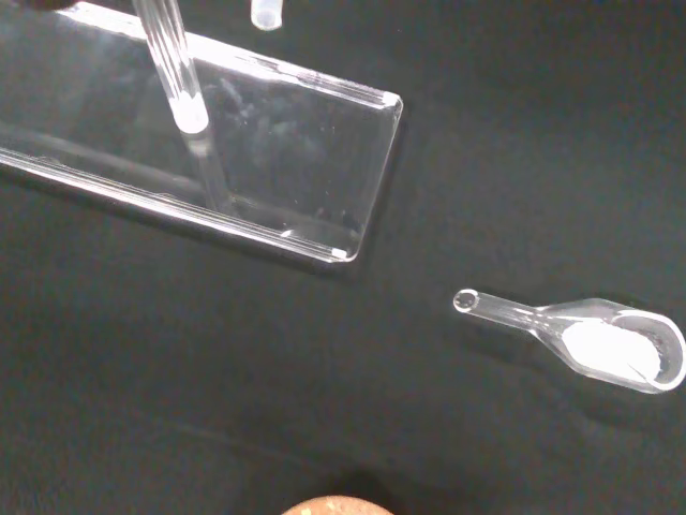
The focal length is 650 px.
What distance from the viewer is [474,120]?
34.7 cm

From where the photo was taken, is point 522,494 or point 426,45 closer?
point 522,494

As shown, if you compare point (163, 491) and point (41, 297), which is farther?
point (41, 297)

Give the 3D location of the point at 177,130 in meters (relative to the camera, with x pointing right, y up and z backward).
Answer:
(-0.085, 0.065, -0.333)

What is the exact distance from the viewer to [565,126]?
0.349 m

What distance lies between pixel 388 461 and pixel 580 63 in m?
0.237

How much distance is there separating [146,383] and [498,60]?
24.7 cm

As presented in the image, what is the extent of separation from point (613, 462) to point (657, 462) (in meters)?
0.020

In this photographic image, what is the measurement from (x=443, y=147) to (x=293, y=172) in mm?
79

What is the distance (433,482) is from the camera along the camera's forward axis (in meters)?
0.288

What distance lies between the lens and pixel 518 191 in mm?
335

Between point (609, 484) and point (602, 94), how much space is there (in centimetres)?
20.0

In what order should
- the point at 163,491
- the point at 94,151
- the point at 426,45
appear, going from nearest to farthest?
the point at 163,491 → the point at 94,151 → the point at 426,45

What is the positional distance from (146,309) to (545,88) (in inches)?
9.30

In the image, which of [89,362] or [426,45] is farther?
[426,45]

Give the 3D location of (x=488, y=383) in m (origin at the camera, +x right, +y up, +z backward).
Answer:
(0.066, -0.058, -0.303)

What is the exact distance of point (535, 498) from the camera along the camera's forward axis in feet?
0.946

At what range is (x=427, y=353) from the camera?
0.305 meters

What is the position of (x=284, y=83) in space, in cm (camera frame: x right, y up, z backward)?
(-3.2, 9.2, -34.5)

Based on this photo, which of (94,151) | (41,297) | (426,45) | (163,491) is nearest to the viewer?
(163,491)

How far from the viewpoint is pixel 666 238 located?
332mm

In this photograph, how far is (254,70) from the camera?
347 mm

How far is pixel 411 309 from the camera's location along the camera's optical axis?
31.2 cm
